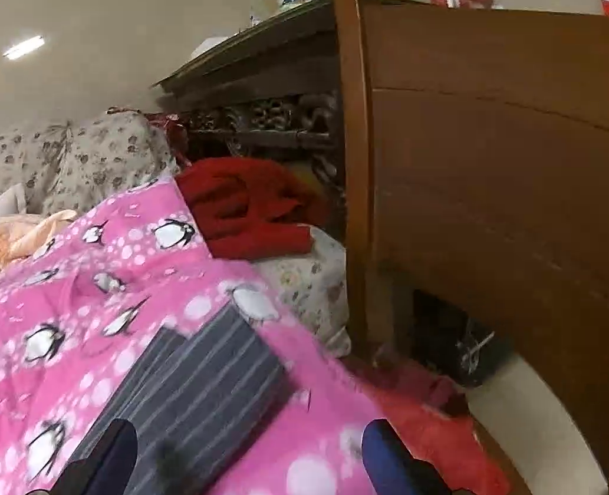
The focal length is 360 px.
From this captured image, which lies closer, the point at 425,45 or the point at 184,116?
the point at 425,45

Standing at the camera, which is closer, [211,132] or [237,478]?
[237,478]

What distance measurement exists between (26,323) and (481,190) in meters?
0.41

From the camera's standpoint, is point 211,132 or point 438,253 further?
point 211,132

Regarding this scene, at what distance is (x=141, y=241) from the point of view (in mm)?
403

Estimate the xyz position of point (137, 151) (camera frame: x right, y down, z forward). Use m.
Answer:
(-0.419, -0.272, 0.865)

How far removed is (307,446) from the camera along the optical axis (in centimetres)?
11.8

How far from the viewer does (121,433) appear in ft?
0.27

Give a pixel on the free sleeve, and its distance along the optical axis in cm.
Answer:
(194, 401), 12.8 cm

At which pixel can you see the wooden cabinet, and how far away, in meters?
[535,177], 0.178 meters

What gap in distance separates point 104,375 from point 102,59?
1223 millimetres

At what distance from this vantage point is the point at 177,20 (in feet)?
3.58

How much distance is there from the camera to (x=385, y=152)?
0.29 metres

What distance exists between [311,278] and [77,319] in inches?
10.98

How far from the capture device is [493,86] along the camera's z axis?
0.610 ft

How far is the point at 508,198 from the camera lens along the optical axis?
0.20 m

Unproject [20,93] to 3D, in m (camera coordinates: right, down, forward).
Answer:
(-0.875, -0.583, 0.857)

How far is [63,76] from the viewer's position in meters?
0.93

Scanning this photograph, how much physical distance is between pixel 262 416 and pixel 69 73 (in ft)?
4.22
